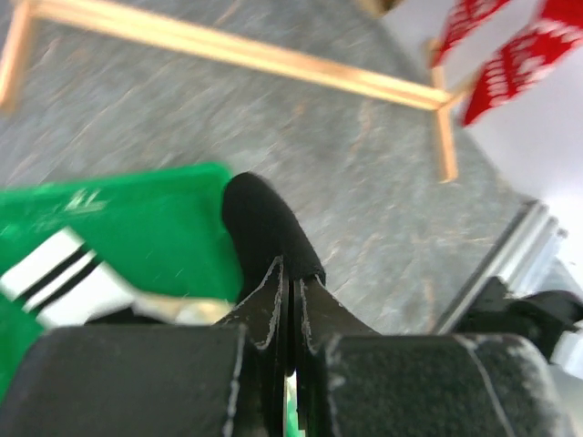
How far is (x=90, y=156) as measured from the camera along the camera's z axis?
40.1 centimetres

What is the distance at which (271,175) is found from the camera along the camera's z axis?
0.48 m

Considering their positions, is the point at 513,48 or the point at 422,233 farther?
the point at 422,233

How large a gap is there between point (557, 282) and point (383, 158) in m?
0.40

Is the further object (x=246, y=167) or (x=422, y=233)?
(x=422, y=233)

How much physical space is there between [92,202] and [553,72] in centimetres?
66.3

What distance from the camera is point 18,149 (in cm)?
37.7

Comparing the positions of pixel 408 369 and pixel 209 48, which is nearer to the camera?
pixel 408 369

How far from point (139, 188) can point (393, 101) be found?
427 millimetres

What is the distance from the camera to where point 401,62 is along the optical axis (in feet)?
2.06

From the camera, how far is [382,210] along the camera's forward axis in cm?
52.9

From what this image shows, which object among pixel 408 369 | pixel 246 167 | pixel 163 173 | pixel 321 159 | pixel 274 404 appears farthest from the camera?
pixel 321 159

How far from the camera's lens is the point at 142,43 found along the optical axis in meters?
0.46

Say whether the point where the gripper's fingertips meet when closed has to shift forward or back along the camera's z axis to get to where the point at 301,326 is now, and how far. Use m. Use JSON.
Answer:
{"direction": "back", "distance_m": 0.071}

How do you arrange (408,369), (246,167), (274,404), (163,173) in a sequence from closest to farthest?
(408,369), (274,404), (163,173), (246,167)

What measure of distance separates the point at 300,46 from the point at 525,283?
539mm

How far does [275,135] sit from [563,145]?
0.48 meters

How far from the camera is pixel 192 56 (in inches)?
18.87

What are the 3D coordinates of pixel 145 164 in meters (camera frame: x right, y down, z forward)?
(-0.179, -0.066, 0.421)

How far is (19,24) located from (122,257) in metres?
0.28

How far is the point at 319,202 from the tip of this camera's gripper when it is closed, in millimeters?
350

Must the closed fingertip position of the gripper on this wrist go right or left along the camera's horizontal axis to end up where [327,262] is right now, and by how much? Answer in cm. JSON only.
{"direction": "right", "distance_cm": 4.3}

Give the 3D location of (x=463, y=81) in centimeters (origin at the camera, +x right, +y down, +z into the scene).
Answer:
(26.7, -22.3, 56.8)

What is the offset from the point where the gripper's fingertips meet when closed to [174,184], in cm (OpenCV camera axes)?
(-13.2, -5.8, 24.2)

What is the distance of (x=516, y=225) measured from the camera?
0.63m

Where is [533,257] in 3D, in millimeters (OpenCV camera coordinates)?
(417, 66, 622)

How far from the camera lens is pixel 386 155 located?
56.0 centimetres
